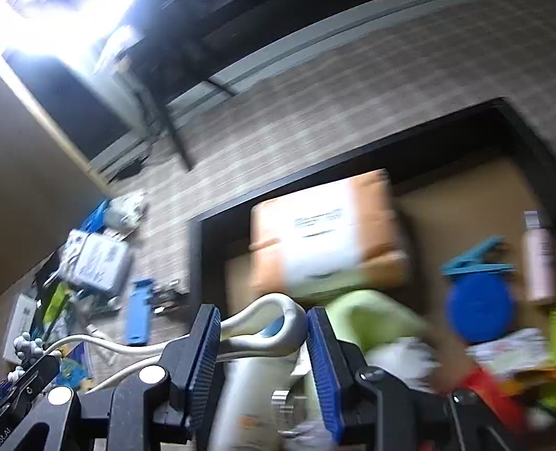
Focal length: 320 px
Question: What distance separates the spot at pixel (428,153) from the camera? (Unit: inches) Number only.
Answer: 9.8

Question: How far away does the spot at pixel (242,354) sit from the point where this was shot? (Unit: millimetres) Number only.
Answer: 113

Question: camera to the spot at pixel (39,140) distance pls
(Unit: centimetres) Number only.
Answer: 36.5

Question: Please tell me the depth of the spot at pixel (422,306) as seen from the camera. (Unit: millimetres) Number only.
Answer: 212

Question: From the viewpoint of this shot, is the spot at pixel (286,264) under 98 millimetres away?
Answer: no

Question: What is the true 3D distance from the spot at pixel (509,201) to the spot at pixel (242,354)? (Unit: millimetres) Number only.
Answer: 242

